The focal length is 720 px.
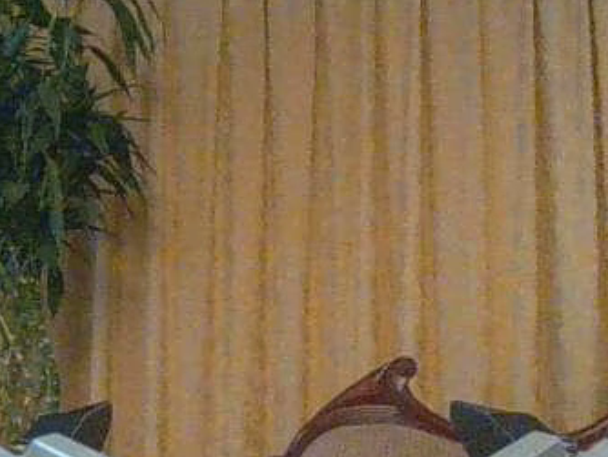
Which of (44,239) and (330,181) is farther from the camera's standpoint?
(330,181)

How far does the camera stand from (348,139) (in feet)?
7.865

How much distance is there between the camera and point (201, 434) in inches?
94.63

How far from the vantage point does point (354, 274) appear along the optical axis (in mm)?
2344

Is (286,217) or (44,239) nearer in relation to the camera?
(44,239)

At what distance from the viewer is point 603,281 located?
2209 mm

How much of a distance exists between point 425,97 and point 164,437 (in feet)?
4.674

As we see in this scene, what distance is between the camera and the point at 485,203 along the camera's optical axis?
230.6 cm

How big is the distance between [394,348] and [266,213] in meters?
0.610

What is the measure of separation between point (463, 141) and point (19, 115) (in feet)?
4.418

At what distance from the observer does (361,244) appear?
2.343 metres

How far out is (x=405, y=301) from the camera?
2.305 metres

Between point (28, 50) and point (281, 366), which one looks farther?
point (281, 366)

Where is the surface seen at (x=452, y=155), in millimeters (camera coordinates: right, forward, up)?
(468, 2336, 231)

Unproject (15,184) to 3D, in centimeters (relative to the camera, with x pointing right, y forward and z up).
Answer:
(-71.1, 172.1, 10.8)

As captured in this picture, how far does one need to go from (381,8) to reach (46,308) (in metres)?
1.445

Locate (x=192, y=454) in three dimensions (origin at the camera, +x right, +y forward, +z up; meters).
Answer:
(-0.381, 2.395, -0.768)

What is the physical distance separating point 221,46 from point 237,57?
0.073 metres

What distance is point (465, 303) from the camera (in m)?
2.286

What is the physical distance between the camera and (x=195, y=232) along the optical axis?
2.453 metres

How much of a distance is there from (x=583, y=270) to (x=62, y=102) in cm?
157.4
